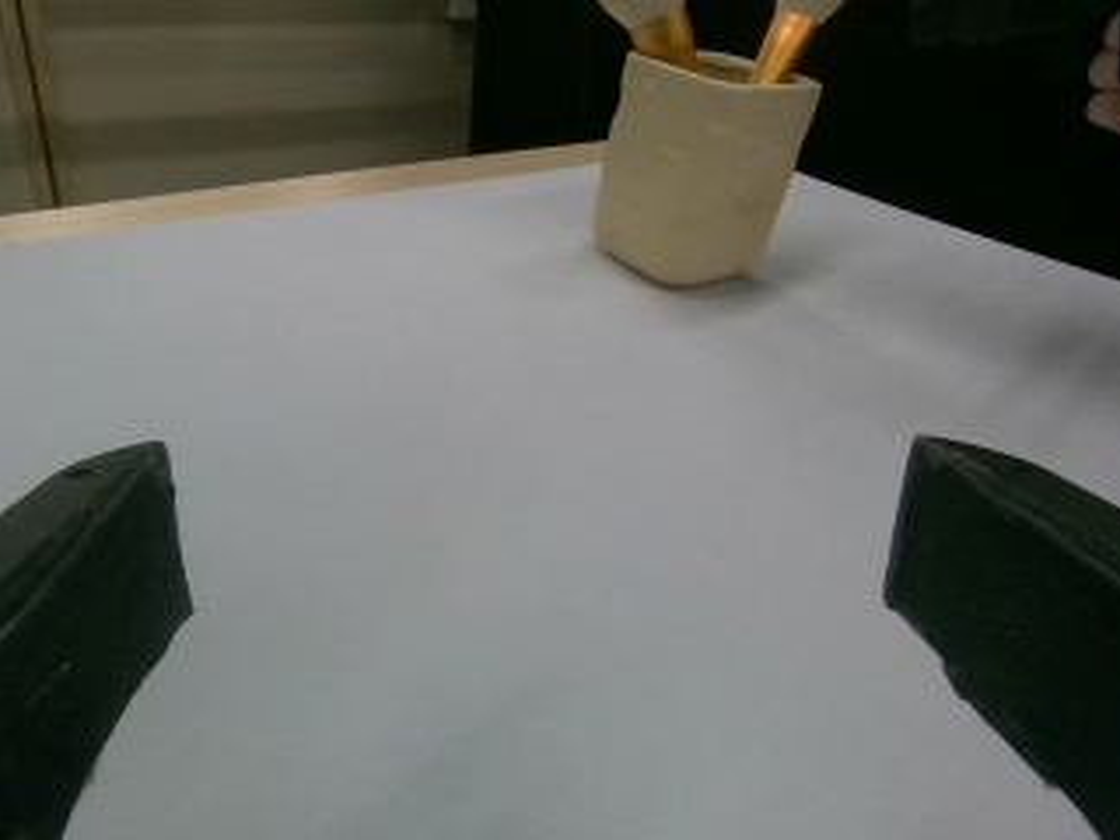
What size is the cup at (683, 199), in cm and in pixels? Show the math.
True size ≈ 13.7 cm
Edges: (658, 282), (728, 58)
Apparent size = √((728 - 658)² + (282 - 58)²) = 235 px
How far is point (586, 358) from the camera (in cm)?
34.6
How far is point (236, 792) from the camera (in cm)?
16.7
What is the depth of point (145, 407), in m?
0.278
